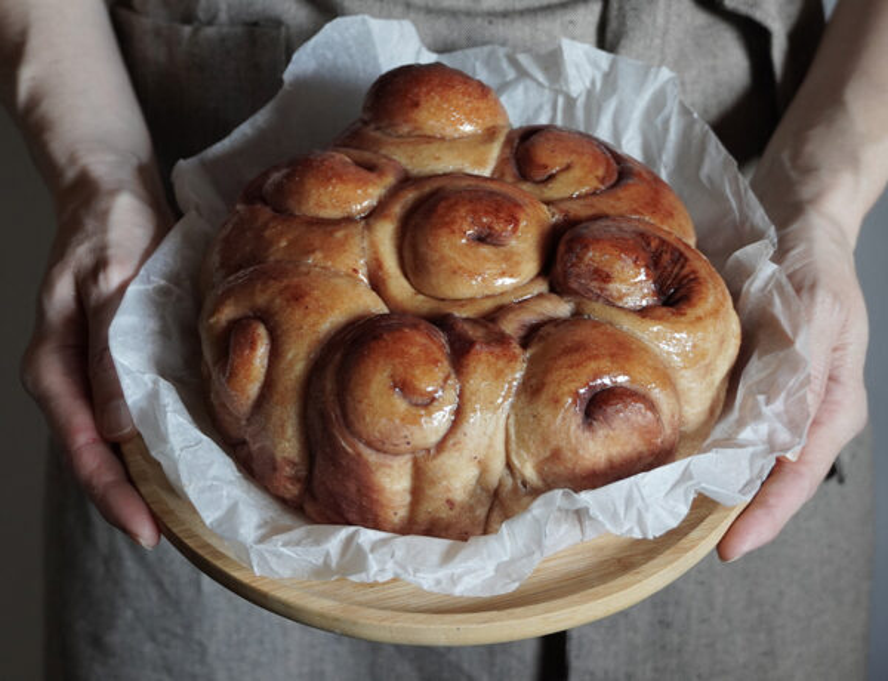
I want to know how far the wooden tray is from the camera.
=> 61.9 centimetres
